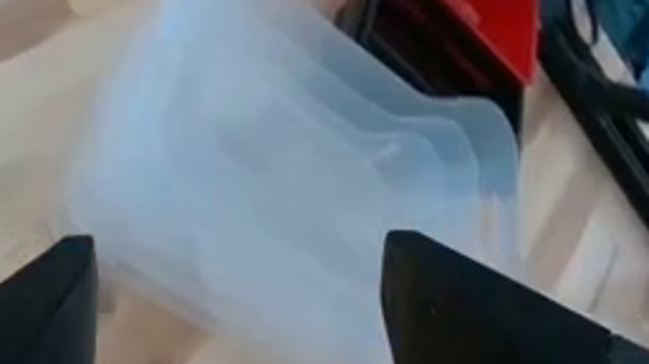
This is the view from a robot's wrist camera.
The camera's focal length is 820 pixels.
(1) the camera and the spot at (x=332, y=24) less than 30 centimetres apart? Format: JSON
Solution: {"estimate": false}
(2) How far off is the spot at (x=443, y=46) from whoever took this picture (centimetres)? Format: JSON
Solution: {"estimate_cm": 57.0}
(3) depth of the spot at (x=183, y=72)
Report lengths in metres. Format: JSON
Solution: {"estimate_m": 0.472}
